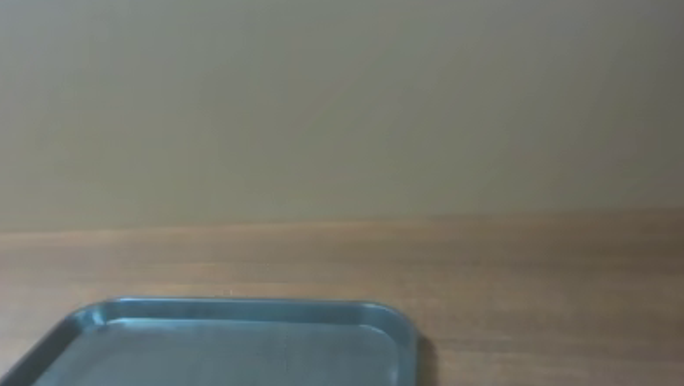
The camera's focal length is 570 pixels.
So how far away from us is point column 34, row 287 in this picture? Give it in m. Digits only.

0.544

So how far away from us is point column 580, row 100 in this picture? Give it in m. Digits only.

0.558

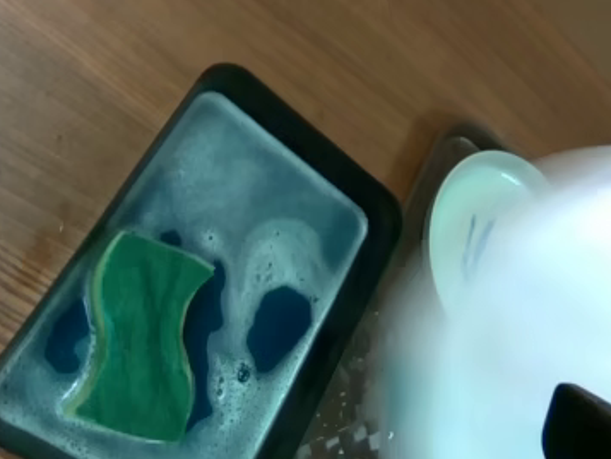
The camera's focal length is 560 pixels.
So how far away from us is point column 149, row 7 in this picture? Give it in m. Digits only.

0.384

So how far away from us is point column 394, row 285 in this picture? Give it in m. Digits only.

0.458

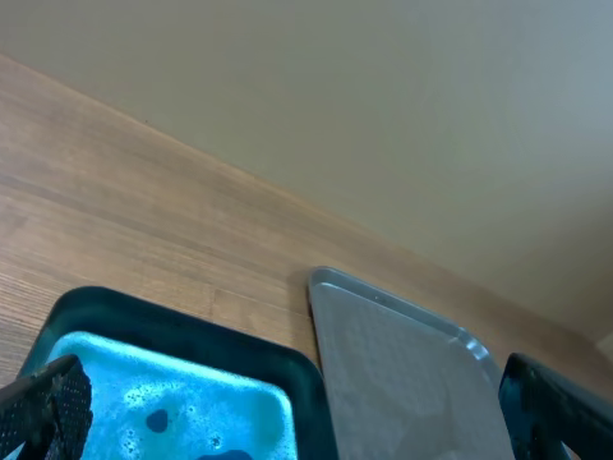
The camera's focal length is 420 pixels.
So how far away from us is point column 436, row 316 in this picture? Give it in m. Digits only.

0.560

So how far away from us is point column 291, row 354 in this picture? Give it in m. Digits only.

0.306

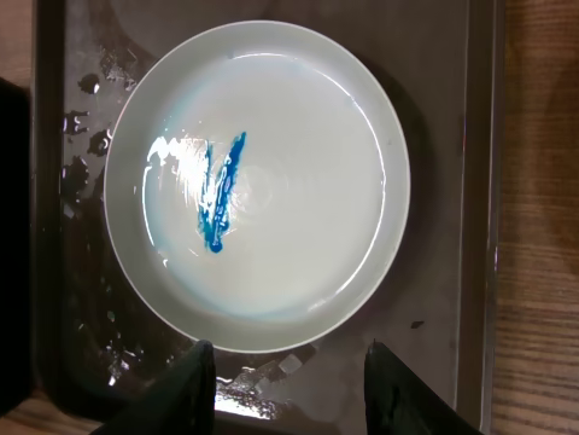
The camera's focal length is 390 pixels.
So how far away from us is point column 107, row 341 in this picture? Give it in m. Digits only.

0.273

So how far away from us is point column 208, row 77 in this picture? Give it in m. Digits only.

0.245

